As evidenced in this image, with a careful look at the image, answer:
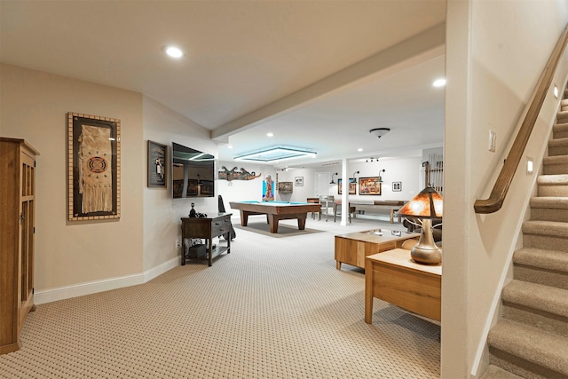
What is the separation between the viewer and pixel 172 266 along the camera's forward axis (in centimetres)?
391

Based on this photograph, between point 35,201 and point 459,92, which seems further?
point 35,201

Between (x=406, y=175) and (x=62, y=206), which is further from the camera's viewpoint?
(x=406, y=175)

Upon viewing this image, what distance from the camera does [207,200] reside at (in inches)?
205

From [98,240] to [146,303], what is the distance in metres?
0.99

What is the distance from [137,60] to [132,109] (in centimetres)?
92

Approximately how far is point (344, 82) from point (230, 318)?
8.17 ft

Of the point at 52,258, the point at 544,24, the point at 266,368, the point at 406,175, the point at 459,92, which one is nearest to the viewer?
the point at 459,92

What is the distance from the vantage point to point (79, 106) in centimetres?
290

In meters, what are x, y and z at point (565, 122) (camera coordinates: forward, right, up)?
(2.63, 2.80, 0.67)

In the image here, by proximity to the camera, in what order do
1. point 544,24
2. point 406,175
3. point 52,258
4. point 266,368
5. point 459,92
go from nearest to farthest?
point 459,92 < point 266,368 < point 544,24 < point 52,258 < point 406,175

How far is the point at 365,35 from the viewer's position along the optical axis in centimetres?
209

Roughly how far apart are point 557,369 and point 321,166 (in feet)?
37.0

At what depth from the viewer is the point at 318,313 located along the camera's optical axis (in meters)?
2.45

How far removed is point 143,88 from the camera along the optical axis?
124 inches

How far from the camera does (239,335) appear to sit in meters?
2.08

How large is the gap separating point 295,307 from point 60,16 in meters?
2.98

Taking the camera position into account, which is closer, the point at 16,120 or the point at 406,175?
the point at 16,120

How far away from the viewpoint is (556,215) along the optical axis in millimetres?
1938

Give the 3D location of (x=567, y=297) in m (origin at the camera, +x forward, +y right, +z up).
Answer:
(1.44, 1.55, -0.59)

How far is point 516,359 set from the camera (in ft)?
4.57

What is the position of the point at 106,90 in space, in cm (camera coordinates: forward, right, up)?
(306, -206, 114)

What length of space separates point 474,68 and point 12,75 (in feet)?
12.6
